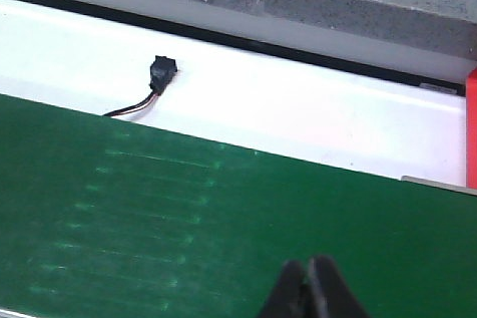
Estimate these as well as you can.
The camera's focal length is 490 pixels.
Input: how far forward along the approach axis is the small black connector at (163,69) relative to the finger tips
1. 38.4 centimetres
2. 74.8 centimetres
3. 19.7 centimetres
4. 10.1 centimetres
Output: 1
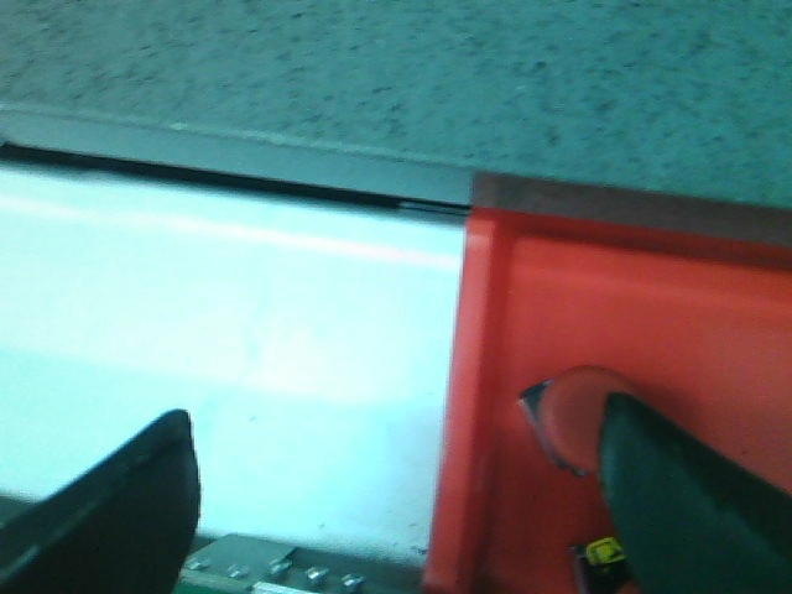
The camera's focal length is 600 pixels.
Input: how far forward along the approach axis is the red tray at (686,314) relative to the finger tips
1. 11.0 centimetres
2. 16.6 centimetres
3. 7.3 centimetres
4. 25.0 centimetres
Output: 2
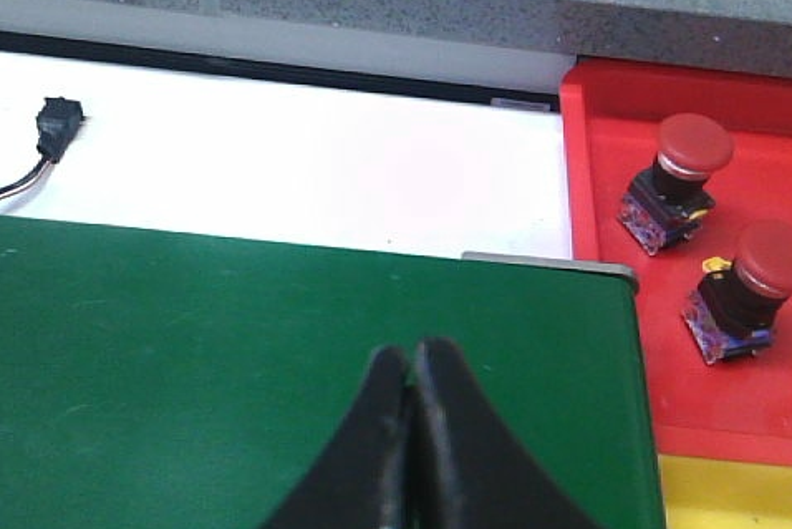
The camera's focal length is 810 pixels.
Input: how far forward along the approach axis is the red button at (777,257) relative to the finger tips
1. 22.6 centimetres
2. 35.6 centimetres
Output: 1
